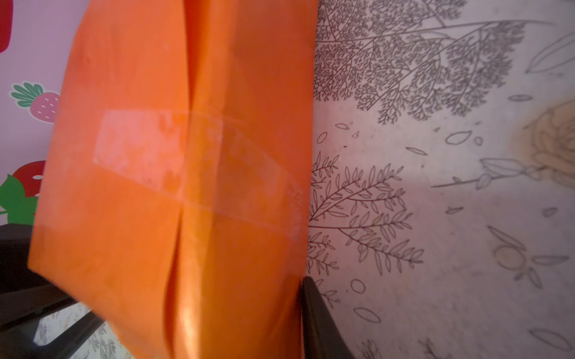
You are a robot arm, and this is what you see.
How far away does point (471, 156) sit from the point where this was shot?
81mm.

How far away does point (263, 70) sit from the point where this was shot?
70mm.

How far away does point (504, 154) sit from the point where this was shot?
76mm.

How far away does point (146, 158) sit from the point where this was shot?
62mm.

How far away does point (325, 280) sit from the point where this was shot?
103mm.

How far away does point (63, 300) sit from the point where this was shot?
113mm.

